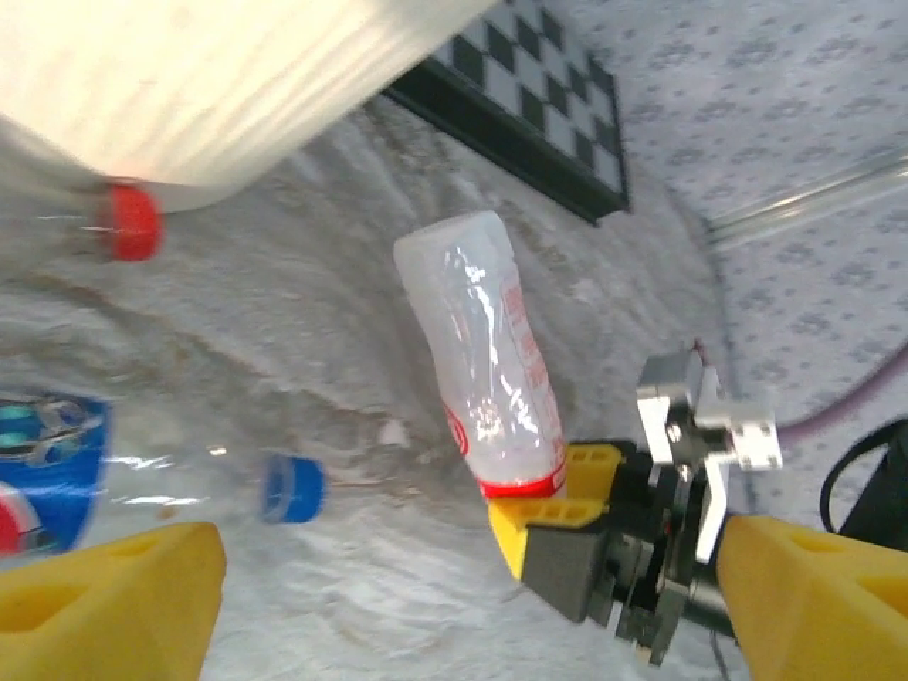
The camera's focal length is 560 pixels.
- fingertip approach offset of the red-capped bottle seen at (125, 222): 6 inches
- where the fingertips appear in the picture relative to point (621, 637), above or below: Above
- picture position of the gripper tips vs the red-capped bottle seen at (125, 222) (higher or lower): Lower
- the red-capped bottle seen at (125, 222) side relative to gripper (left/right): Left
